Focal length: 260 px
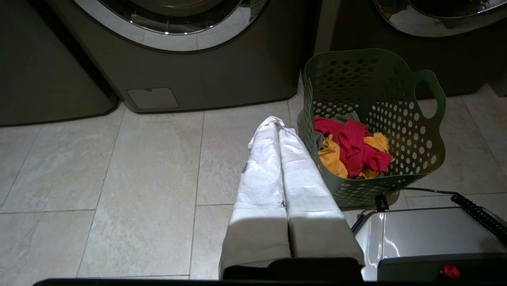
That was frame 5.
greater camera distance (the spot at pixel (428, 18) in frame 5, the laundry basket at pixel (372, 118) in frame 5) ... The laundry basket at pixel (372, 118) in frame 5.
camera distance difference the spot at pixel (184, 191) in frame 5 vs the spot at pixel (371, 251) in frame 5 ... 34.3 centimetres.
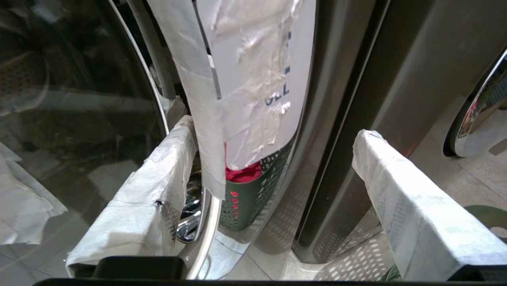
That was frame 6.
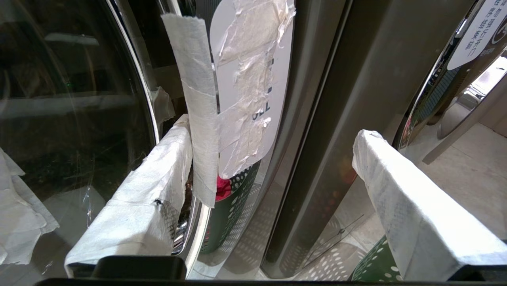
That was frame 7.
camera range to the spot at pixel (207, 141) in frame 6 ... 9.9 centimetres.
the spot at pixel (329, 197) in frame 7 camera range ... 34.3 centimetres.
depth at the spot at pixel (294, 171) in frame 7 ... 28.0 centimetres.
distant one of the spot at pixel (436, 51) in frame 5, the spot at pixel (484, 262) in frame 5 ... The spot at pixel (436, 51) in frame 5.
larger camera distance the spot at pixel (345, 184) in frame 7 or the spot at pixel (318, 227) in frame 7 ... The spot at pixel (318, 227) in frame 7.
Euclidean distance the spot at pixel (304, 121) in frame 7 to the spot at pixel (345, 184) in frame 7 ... 14.7 centimetres.
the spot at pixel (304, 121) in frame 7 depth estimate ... 23.4 centimetres.
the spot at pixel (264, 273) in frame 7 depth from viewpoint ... 48.4 centimetres.
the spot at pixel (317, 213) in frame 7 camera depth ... 35.9 centimetres.
